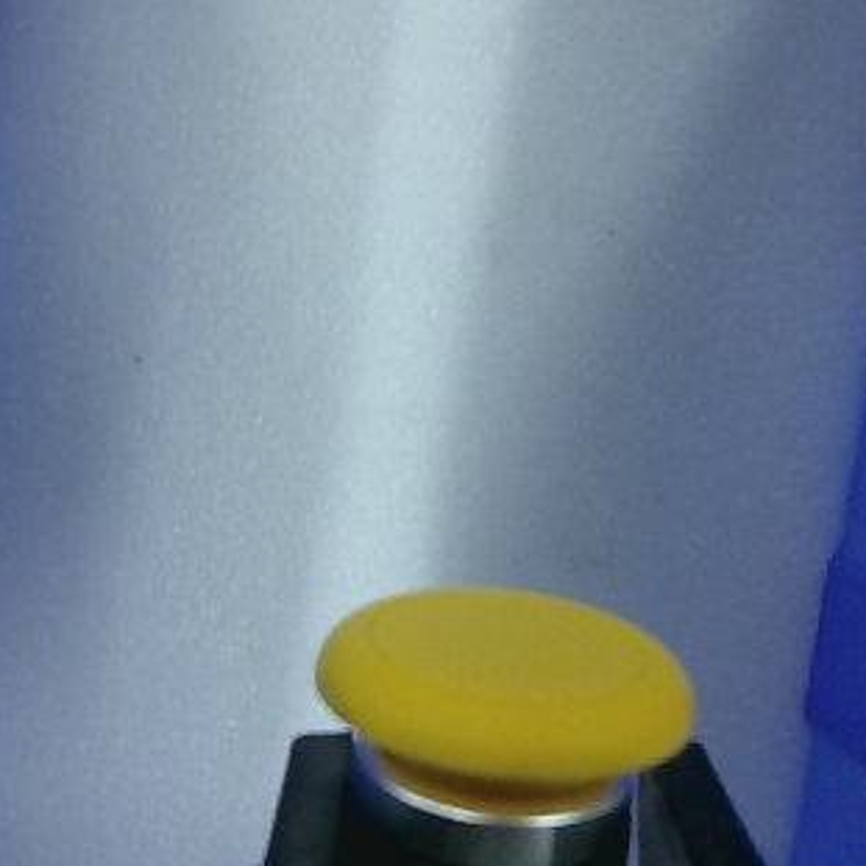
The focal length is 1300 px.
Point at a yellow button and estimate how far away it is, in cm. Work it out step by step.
Position in the image: (510, 700)
Edge pixels: (327, 698), (691, 698)
Apparent size = 691 - 327 = 364 px
Real size ≈ 4.0 cm
Distance from the camera = focal length * real size / apparent size = 1300 * 4.0 / 364 = 14.3 cm
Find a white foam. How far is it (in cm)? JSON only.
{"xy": [435, 174], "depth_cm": 24.4}
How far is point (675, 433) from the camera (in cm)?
25.1
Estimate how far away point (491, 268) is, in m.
0.246
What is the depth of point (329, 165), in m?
0.242
